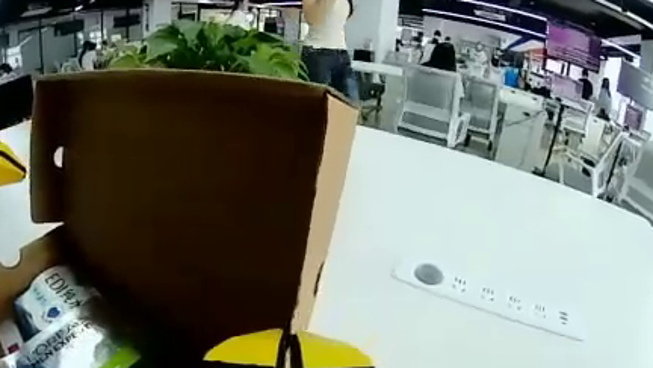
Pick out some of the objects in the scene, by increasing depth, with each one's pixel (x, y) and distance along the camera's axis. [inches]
white power strip: [532, 311], 11.6 in
green potted plant: [179, 44], 17.1 in
white office chair: [431, 106], 82.2 in
white office chair: [481, 99], 92.8 in

